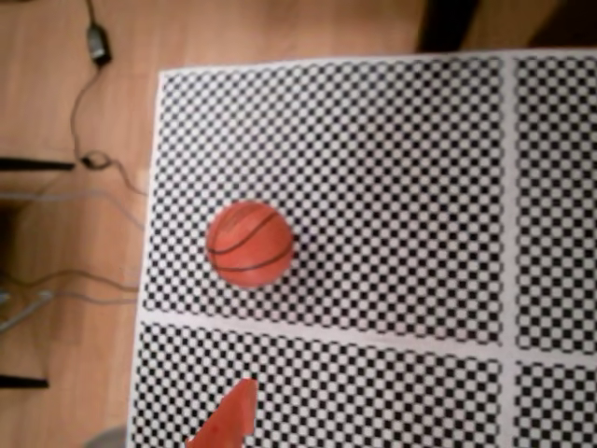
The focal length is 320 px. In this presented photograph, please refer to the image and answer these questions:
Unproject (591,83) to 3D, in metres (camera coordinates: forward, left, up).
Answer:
(0.228, -0.213, 0.105)

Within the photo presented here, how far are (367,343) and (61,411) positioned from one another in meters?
0.96

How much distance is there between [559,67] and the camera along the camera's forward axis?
0.761 ft

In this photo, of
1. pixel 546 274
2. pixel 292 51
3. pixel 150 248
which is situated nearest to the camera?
pixel 546 274

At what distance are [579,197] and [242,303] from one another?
25.7 centimetres

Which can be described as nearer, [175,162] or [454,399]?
[454,399]

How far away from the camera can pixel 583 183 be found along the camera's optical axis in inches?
8.85

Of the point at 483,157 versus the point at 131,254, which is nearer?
the point at 483,157

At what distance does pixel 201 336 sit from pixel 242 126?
175mm

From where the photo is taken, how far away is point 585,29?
0.38m

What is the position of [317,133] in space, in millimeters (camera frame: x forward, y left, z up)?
(258, -16, 76)

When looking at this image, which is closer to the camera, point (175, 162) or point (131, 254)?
point (175, 162)

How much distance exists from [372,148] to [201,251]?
0.523 ft

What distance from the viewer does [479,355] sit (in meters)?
0.23

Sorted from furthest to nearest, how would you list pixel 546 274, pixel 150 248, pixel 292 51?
pixel 292 51, pixel 150 248, pixel 546 274

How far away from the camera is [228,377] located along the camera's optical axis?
25.5cm

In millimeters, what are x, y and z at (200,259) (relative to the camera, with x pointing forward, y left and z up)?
(266, 80, -25)

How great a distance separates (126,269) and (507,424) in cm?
83.8

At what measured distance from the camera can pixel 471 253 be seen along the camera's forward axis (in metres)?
0.23

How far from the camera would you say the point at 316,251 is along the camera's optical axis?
9.89 inches

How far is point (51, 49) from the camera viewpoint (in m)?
0.94

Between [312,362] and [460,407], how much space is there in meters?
0.11

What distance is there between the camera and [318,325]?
0.807ft
